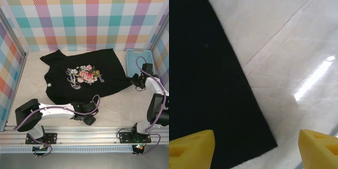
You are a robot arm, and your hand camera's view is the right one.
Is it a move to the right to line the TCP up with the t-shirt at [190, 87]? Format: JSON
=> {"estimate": false}
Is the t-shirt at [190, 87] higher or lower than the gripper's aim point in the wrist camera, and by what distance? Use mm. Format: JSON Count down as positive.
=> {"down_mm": -23}
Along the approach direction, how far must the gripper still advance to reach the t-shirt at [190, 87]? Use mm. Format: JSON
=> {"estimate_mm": 28}
